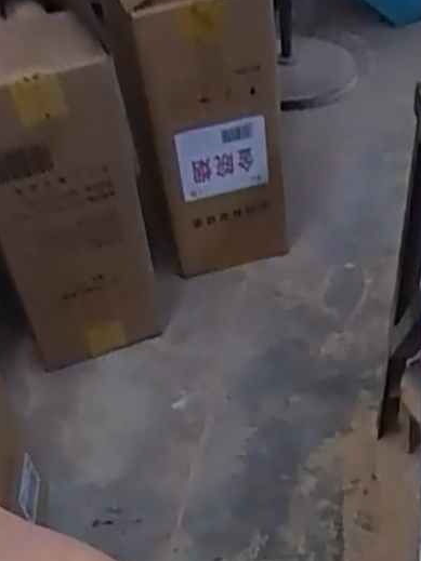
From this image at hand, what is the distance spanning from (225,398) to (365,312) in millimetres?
349

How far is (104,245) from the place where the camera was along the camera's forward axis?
149.9 cm

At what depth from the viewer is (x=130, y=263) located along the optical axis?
1.538m

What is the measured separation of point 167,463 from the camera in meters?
1.402

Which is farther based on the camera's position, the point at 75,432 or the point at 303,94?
the point at 303,94

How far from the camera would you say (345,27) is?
2601 mm

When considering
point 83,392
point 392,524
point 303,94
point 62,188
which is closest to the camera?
point 392,524

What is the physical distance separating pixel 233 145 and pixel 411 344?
2.073ft

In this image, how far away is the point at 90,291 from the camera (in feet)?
5.060

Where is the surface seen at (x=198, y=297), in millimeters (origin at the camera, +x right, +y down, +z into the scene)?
(-24, 39, 1655)

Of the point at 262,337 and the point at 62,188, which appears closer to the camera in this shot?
the point at 62,188

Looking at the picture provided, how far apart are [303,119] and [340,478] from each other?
47.76 inches

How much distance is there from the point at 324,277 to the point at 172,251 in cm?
34.3

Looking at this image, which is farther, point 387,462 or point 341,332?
point 341,332

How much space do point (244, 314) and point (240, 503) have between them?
46.9 cm

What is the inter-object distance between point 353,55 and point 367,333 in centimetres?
132.5

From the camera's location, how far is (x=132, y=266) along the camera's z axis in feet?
5.060

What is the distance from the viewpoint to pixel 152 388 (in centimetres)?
151.8

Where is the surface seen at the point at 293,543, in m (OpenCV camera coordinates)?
(0.132, 0.420, 1.194)

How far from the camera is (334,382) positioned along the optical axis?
4.756 feet

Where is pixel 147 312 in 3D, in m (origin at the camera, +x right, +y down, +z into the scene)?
(-0.125, 0.068, 1.582)

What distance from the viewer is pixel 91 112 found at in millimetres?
1352

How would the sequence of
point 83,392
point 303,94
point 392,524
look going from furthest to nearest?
point 303,94 → point 83,392 → point 392,524
